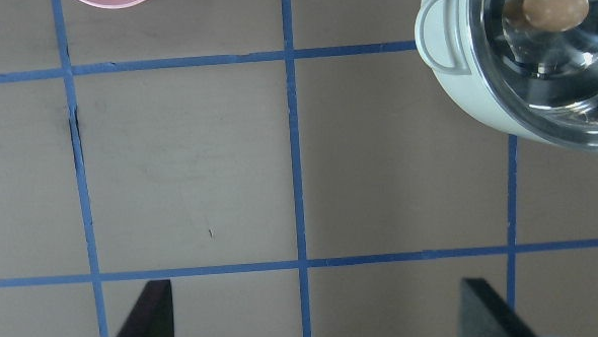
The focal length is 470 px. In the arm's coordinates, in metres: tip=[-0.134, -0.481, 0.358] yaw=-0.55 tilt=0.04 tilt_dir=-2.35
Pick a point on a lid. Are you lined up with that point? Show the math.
Lid: at (533, 12)
Spot straight below the gripper: (291, 125)
Error right in the picture ≈ 0.222 m
Error up in the picture ≈ 0.115 m
Picture right, in the arm's axes = (cos(yaw), sin(yaw)) = (cos(-0.55), sin(-0.55)) = (0.853, -0.523)
Picture up, in the arm's axes = (-sin(yaw), cos(yaw)) = (0.523, 0.853)
Move = error right · picture right + error up · picture up = 0.222 · (0.853, -0.523) + 0.115 · (0.523, 0.853) = (0.250, -0.018) m
Target = tip + move = (-0.134, -0.481) + (0.250, -0.018) = (0.116, -0.499) m
Distance to move = √(0.250² + (-0.018)²) = 0.251 m
Lined up (within 0.02 m)? 0.251 ≥ 0.02, so no
